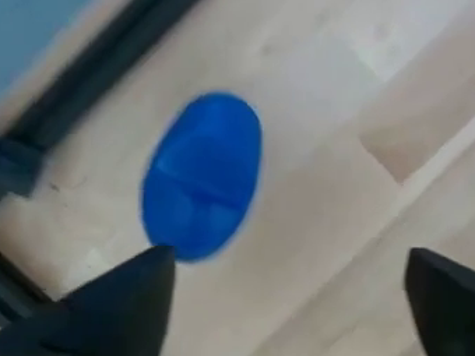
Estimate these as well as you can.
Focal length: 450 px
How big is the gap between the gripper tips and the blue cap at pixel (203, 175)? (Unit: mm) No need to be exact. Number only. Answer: 61
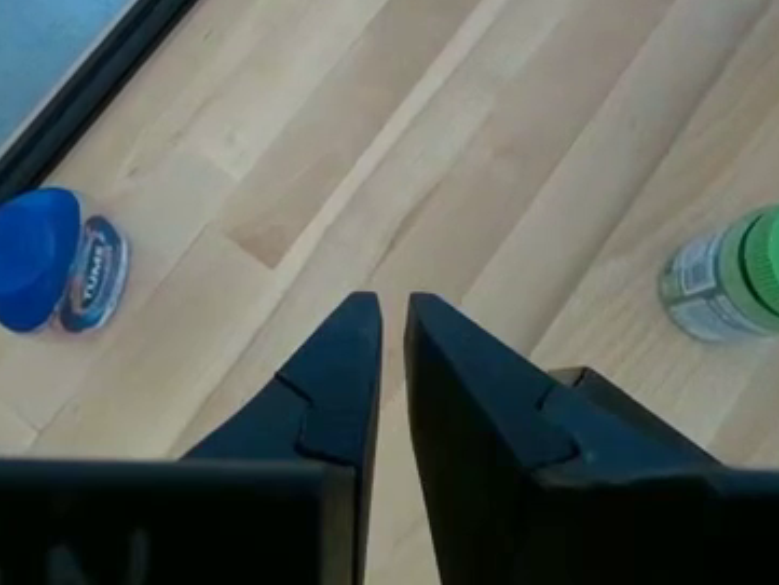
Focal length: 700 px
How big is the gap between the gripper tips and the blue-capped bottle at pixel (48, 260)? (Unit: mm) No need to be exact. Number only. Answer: 251
